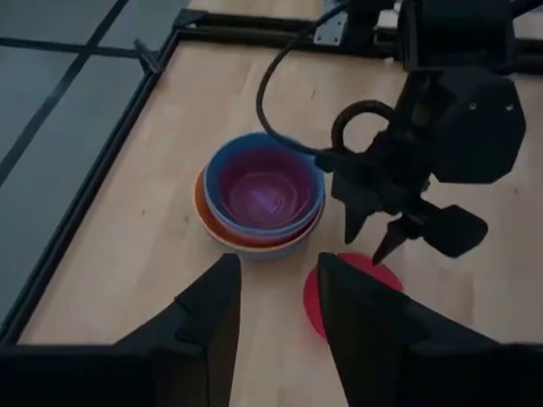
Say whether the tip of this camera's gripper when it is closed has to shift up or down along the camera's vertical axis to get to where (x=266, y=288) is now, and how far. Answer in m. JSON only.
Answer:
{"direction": "down", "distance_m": 0.096}

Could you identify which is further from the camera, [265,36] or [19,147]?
[19,147]

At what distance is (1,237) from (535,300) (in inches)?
65.03

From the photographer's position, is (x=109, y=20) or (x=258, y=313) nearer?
(x=258, y=313)

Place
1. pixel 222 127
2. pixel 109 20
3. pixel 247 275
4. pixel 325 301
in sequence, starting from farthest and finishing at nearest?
pixel 109 20 → pixel 222 127 → pixel 247 275 → pixel 325 301

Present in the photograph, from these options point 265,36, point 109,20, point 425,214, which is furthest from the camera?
point 109,20

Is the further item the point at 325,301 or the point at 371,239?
the point at 371,239

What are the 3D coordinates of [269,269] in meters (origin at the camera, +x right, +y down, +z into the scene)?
(-0.003, 0.092, 0.511)

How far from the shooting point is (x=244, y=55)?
75.0 centimetres

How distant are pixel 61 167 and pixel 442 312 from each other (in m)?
1.583

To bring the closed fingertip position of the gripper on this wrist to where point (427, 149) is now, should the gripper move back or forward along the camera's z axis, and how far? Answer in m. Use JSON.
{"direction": "forward", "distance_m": 0.186}

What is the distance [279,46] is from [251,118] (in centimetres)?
20.4

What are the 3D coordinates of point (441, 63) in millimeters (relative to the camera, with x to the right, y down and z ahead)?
(137, -113, 303)

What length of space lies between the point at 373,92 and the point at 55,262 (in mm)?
607

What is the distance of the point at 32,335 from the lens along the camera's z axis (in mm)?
466

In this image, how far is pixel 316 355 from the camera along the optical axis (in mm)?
453

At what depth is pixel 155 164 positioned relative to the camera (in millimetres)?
611

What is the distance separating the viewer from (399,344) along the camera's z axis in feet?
0.204

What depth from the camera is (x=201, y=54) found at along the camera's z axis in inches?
29.79

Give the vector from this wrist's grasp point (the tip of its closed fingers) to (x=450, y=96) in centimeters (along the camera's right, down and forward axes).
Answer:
(12.9, -9.9, 16.9)

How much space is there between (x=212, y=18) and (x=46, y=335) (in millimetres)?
689

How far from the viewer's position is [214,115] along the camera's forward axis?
0.665 metres

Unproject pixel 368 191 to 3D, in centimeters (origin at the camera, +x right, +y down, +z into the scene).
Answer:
(8.8, -1.1, 34.3)

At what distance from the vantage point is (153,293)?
496mm

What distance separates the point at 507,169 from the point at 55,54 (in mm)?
2303

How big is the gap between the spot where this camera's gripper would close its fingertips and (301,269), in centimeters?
40.9

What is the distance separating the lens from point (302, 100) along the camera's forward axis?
68.0 cm
